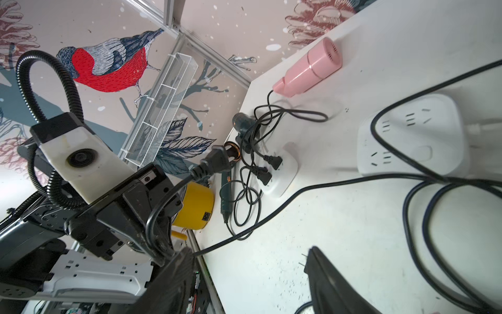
The vertical direction in the picture that takes the pink blow dryer to the white power strip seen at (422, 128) is down.
In image terms, to be aligned with the gripper, the pink blow dryer must travel to the left.
Along the camera's depth axis, the white power strip relative to the pink blow dryer is closer.
